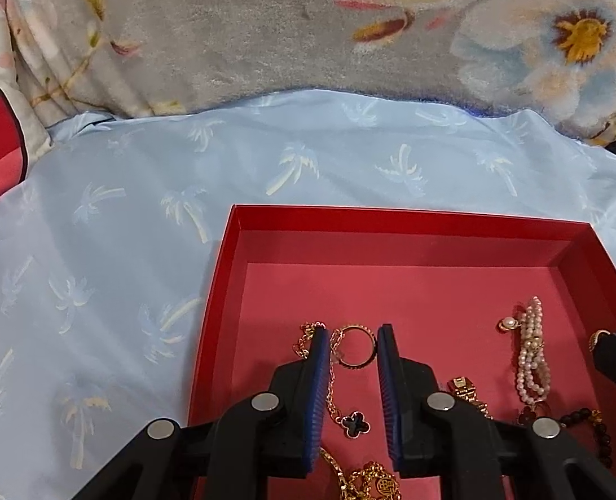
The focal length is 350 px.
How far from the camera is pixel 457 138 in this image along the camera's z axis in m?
0.281

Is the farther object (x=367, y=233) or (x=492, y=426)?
(x=367, y=233)

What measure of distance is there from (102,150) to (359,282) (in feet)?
0.889

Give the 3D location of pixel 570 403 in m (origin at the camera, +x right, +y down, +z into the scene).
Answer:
(0.156, 0.096, 0.150)

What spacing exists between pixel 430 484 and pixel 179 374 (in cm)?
14.2

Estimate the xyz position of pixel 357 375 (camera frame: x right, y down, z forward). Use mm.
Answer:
(25, 67, 174)

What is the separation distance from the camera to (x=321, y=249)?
0.211 metres

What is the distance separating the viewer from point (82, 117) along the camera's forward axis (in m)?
0.332

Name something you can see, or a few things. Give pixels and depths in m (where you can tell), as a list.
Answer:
- thin gold ring (355,346)
- shallow red tray (408,218): 0.192 m
- blue palm-print cloth (97,246): 0.219 m
- dark clover pendant (351,423): 0.155 m
- pearl bracelet (532,353)

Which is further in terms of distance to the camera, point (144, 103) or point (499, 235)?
point (144, 103)

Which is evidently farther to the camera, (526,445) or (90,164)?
(90,164)

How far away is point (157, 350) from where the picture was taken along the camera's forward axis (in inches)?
7.11

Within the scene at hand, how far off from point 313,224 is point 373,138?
0.130m

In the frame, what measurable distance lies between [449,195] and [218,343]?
7.42 inches

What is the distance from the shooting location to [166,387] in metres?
0.167

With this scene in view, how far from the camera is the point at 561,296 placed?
0.201 metres

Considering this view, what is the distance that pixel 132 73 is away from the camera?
0.999ft

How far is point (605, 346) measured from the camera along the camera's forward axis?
4.21 inches
